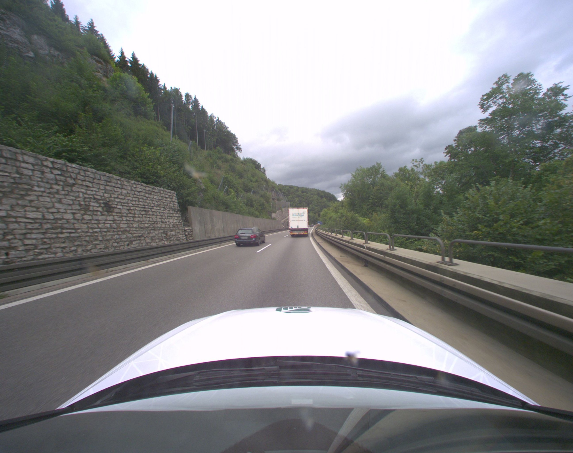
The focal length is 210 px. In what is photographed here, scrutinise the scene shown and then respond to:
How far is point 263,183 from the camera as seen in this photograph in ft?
239

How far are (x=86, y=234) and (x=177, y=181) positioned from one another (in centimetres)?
1046

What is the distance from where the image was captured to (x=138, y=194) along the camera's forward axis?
10.9 m

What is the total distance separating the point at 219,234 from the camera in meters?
20.3

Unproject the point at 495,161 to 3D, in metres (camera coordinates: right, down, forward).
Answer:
(20.69, -6.30, 21.59)

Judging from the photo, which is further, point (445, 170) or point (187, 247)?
point (445, 170)

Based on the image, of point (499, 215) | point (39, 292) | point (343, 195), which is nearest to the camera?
point (39, 292)

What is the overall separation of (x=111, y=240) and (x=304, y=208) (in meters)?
20.9

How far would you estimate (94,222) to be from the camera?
8.23 metres

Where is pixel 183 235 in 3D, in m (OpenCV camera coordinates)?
(-7.10, 0.69, 14.18)

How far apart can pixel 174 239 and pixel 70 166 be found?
246 inches

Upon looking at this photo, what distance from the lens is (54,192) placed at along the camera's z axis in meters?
7.06

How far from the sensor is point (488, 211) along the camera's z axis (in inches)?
364

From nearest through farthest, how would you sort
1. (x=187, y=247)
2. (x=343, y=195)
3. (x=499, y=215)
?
(x=499, y=215), (x=187, y=247), (x=343, y=195)

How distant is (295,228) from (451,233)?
61.0ft

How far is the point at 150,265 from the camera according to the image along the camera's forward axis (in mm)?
8991

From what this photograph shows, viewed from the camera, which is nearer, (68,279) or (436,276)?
(436,276)

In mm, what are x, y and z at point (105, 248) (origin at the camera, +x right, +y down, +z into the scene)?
(-7334, 889, 8492)

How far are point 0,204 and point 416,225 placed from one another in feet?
72.2

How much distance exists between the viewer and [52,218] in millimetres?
6823

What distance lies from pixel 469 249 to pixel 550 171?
1178 cm

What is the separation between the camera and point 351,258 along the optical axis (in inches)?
343
